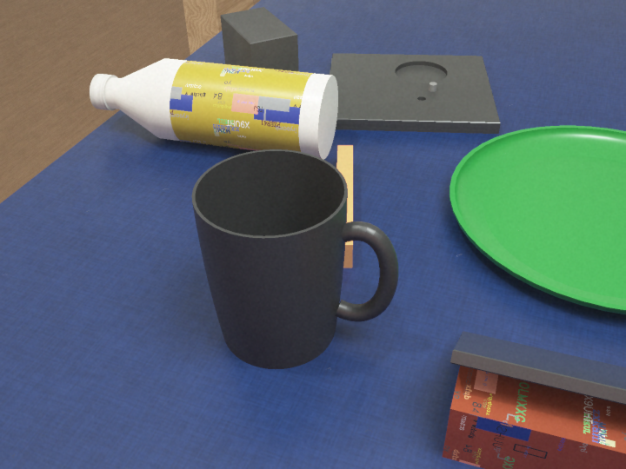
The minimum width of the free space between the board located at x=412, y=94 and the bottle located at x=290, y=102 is 1.1 cm.
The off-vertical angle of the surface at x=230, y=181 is 1 deg.
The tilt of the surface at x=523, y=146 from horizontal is 26 deg.
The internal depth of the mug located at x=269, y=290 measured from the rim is 9.6 cm.
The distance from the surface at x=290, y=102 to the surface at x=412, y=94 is 15.3 cm.
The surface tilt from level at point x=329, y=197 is 89 deg.
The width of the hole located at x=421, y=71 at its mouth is 5.0 cm.
